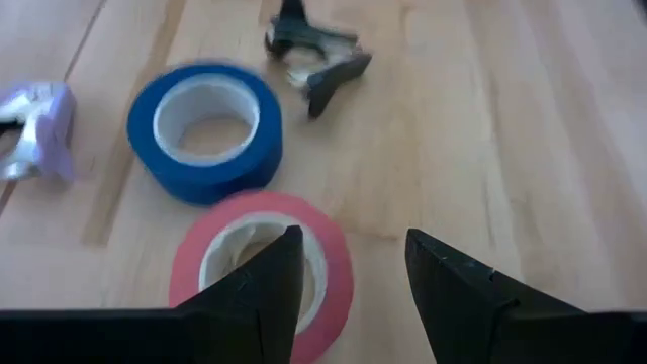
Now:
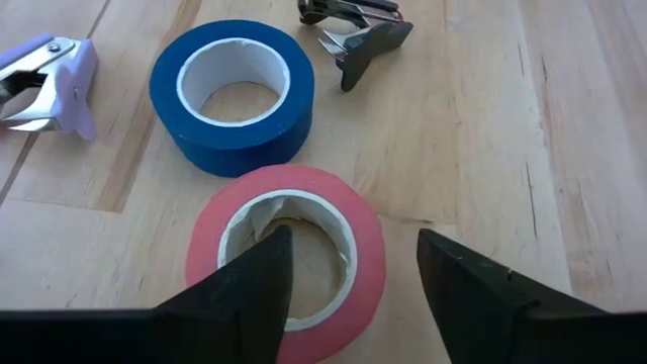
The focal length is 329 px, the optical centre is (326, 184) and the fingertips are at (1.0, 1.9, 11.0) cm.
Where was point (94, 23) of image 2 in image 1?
[71, 64]
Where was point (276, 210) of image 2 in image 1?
[250, 236]
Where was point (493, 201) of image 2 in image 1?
[453, 214]
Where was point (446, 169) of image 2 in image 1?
[409, 186]
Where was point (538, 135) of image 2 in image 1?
[490, 149]
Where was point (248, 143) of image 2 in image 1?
[222, 175]
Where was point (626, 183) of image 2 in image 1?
[568, 189]
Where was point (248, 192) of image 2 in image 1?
[224, 220]
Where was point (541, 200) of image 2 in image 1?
[495, 210]
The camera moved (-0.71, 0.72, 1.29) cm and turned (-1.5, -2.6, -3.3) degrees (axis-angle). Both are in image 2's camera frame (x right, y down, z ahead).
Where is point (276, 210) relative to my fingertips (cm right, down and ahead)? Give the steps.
Same point in image 1: (250, 236)
Lens distortion: small
Without the rotation = (250, 236) rotated by (1.5, 2.6, 3.3) degrees = (263, 223)
Disparity in x = 263 - 276 = -13 px
Pixels from centre = 263 - 326 = -63 px
Depth = (focal length * move right - pixels from centre * move ahead) / disparity = (329 * (-0.71) - (-63) * 1.29) / (-13) = (-233.59 - (-81.27)) / (-13) = -152.32 / (-13) = 11.7 cm
Right of the camera = (x - centre x) * depth / focal length = (276 - 326) * 11.7 / 329 = -1.8 cm
Down from the camera = (y - centre y) * depth / focal length = (210 - 184) * 11.7 / 329 = 0.9 cm
From the fingertips = (right, down, depth) - fingertips = (-1.8, 0.9, 11.7) - (1.0, 1.9, 11.0) = (-2.8, -1.0, 0.7) cm
Between the fingers? maybe
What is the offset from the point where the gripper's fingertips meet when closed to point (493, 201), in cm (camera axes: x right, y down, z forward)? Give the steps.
Same point in image 1: (453, 214)
Lens distortion: small
Without the rotation = (453, 214) rotated by (1.5, 2.6, 3.3) degrees = (468, 214)
Disparity in x = 468 - 493 = -25 px
Pixels from centre = 468 - 326 = 142 px
Depth = (focal length * move right - pixels from centre * move ahead) / disparity = (329 * (-0.71) - 142 * 1.29) / (-25) = (-233.59 - 183.18) / (-25) = -416.77 / (-25) = 16.7 cm
Right of the camera = (x - centre x) * depth / focal length = (493 - 326) * 16.7 / 329 = 8.5 cm
Down from the camera = (y - centre y) * depth / focal length = (201 - 184) * 16.7 / 329 = 0.9 cm
From the fingertips = (right, down, depth) - fingertips = (8.5, 0.9, 16.7) - (1.0, 1.9, 11.0) = (7.5, -1.0, 5.7) cm
Between the fingers? no
